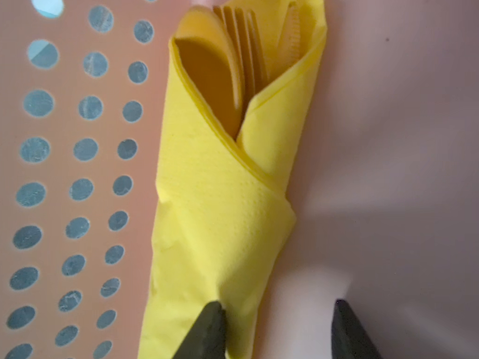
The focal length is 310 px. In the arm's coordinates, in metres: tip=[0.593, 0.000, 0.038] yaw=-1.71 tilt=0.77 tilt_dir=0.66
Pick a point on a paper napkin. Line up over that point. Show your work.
Paper napkin: pixel (225, 193)
Going straight down, the gripper lands at: (298, 305)
Error right in the picture ~ -0.008 m
Error up in the picture ~ 0.037 m
Picture right, in the arm's axes = (cos(yaw), sin(yaw)) = (cos(-1.71), sin(-1.71)) = (-0.139, -0.990)
Picture up, in the arm's axes = (-sin(yaw), cos(yaw)) = (0.990, -0.139)
Move = error right * picture right + error up * picture up = -0.008 * (-0.139, -0.990) + 0.037 * (0.990, -0.139) = (0.038, 0.003) m
Target = tip + move = (0.593, 0.000) + (0.038, 0.003) = (0.631, 0.003) m
Length of the move = sqrt(0.038**2 + 0.003**2) = 0.038 m
Lined up to begin with (within 0.02 m)? 0.038 >= 0.02, so no
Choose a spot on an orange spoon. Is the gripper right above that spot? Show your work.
Orange spoon: pixel (211, 67)
Going straight down, the gripper lands at: (298, 305)
Error right in the picture ~ -0.016 m
Error up in the picture ~ 0.073 m
Picture right, in the arm's axes = (cos(yaw), sin(yaw)) = (cos(-1.71), sin(-1.71)) = (-0.139, -0.990)
Picture up, in the arm's axes = (-sin(yaw), cos(yaw)) = (0.990, -0.139)
Move = error right * picture right + error up * picture up = -0.016 * (-0.139, -0.990) + 0.073 * (0.990, -0.139) = (0.074, 0.006) m
Target = tip + move = (0.593, 0.000) + (0.074, 0.006) = (0.667, 0.006) m
Length of the move = sqrt(0.074**2 + 0.006**2) = 0.074 m
Lined up (within 0.02 m)? 0.074 >= 0.02, so no
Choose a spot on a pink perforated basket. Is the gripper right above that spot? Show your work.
Pink perforated basket: pixel (32, 120)
Going straight down, the gripper lands at: (298, 305)
Error right in the picture ~ -0.071 m
Error up in the picture ~ 0.059 m
Picture right, in the arm's axes = (cos(yaw), sin(yaw)) = (cos(-1.71), sin(-1.71)) = (-0.139, -0.990)
Picture up, in the arm's axes = (-sin(yaw), cos(yaw)) = (0.990, -0.139)
Move = error right * picture right + error up * picture up = -0.071 * (-0.139, -0.990) + 0.059 * (0.990, -0.139) = (0.068, 0.062) m
Target = tip + move = (0.593, 0.000) + (0.068, 0.062) = (0.661, 0.062) m
Length of the move = sqrt(0.068**2 + 0.062**2) = 0.092 m
Lined up (within 0.02 m)? 0.092 >= 0.02, so no
